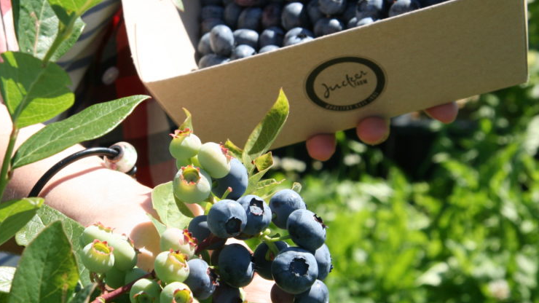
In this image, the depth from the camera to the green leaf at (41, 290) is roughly 33.6cm.
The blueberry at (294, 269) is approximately 1.6cm in width.
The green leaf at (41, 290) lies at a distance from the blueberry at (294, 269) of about 10.3cm.
